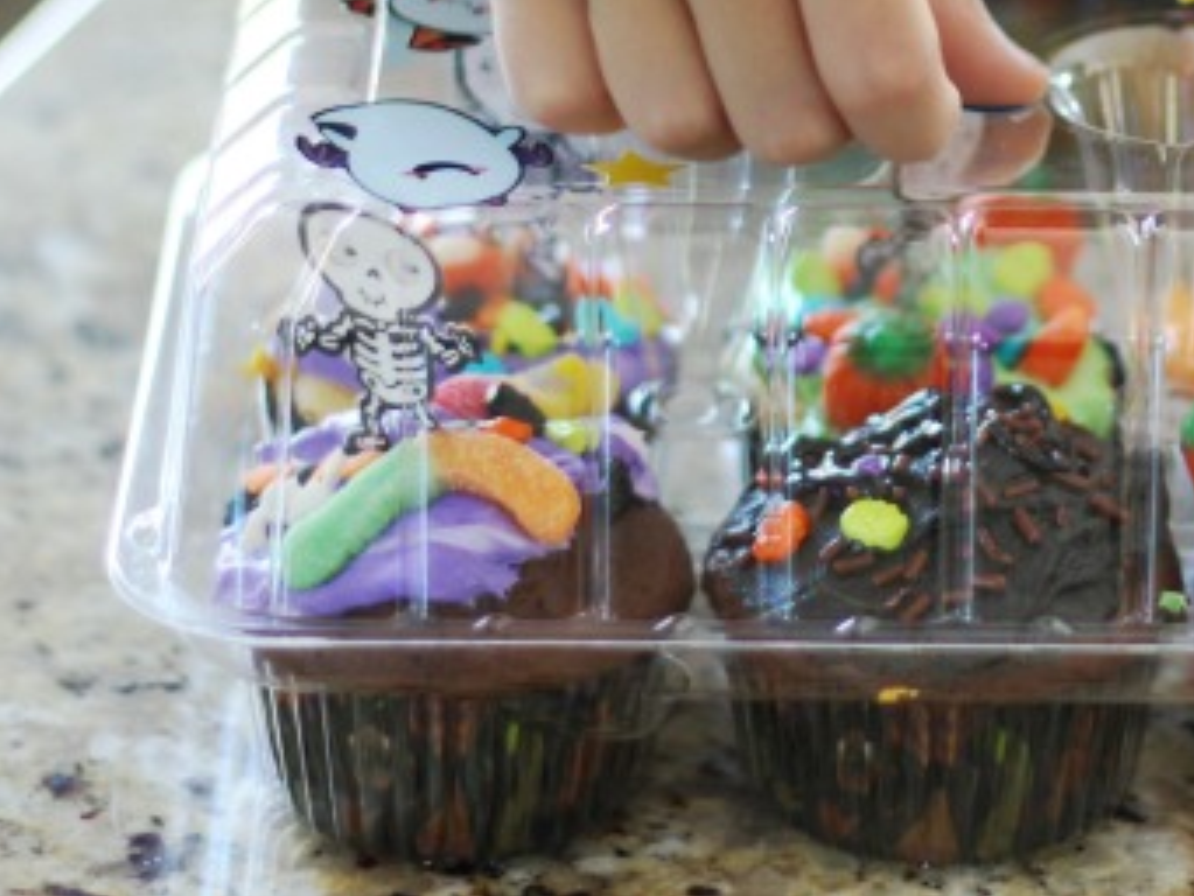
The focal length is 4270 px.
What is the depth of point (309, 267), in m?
0.59
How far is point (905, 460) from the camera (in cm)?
58.4
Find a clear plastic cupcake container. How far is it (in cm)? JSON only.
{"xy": [954, 411], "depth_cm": 58.9}
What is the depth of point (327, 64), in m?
0.63
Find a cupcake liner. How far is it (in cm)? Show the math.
Location: (936, 771)
Endpoints: (747, 761), (1132, 778)
Apparent size = sqrt((1132 - 747)^2 + (778 - 761)^2) = 385 px
Actual size: about 5.3 cm
Distance = focal length * actual size / apparent size = 4270 * 5.3 / 385 = 58.8 cm
